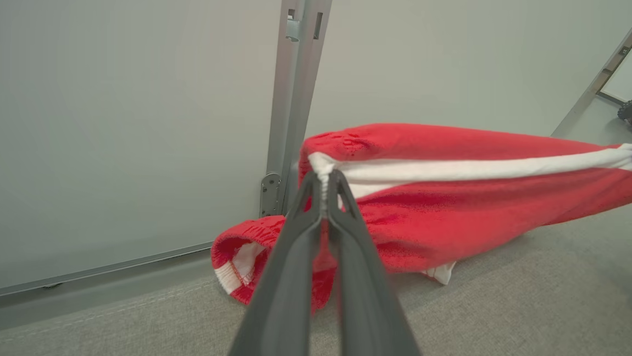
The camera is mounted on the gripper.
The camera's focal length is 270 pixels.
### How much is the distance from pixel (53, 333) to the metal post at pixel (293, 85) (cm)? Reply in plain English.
roughly 33.9 cm

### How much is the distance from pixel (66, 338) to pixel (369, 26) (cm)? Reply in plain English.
roughly 43.6 cm

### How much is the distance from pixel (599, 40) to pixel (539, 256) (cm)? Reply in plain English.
roughly 64.6 cm

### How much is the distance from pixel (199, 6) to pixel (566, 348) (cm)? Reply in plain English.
roughly 44.9 cm

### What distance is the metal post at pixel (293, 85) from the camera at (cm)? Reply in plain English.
Roughly 36.9 cm from the viewpoint.

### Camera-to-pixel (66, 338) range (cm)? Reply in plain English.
About 16.2 cm.

